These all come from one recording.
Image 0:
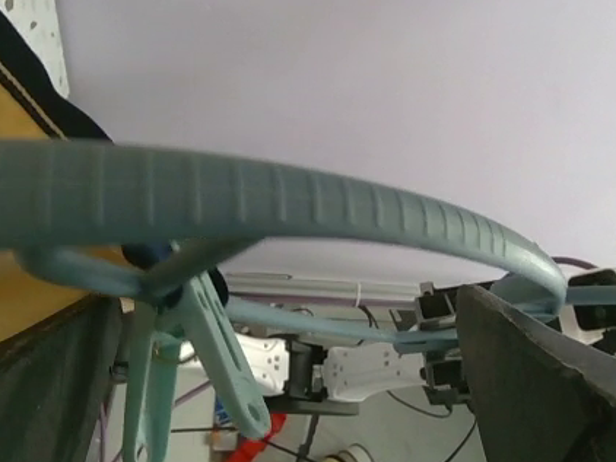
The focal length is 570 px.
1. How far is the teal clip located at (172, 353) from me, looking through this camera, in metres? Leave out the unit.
0.136
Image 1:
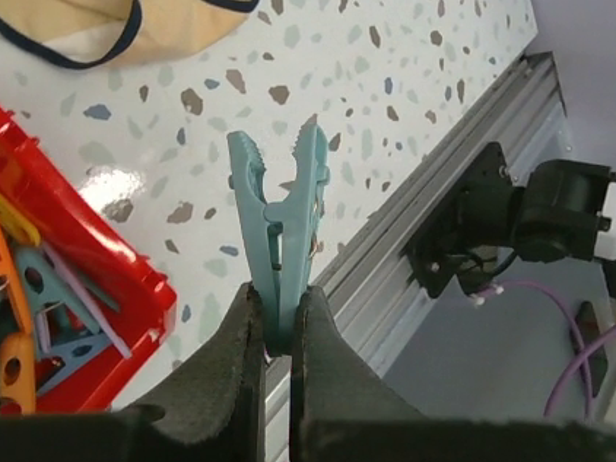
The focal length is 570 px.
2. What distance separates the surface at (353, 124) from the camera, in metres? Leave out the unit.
0.484
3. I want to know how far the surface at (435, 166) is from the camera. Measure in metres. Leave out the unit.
0.574
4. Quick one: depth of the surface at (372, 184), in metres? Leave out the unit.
0.506
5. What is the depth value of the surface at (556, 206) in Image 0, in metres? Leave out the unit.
0.847
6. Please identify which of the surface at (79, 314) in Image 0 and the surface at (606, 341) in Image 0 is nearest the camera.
surface at (79, 314) in Image 0
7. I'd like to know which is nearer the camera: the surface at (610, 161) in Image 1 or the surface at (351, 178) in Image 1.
surface at (351, 178) in Image 1
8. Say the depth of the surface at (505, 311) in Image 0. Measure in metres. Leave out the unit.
0.118
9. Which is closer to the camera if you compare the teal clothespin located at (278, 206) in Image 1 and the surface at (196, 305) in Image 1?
teal clothespin located at (278, 206) in Image 1
